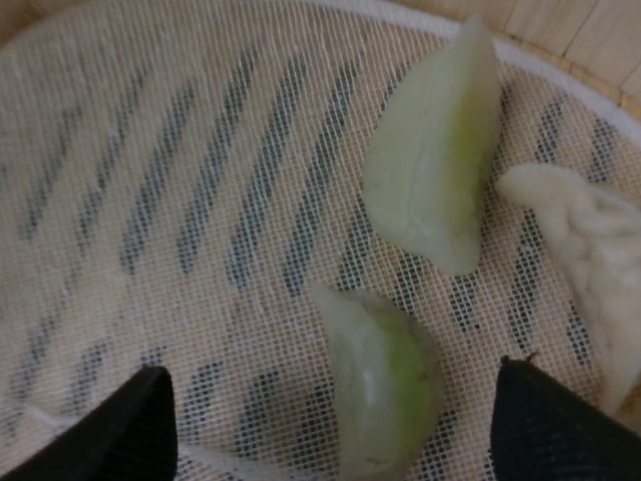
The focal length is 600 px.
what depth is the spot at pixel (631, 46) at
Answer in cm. About 14.1 centimeters from the camera.
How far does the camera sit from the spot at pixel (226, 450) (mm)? Roughly 137 millimeters.
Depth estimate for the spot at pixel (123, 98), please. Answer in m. The spot at pixel (123, 98) sits about 0.163 meters away.
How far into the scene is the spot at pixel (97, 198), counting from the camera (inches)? I'd say 6.1 inches.
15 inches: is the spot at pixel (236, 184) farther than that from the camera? No
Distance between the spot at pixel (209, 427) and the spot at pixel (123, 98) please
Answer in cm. Estimated: 8.9 centimeters.
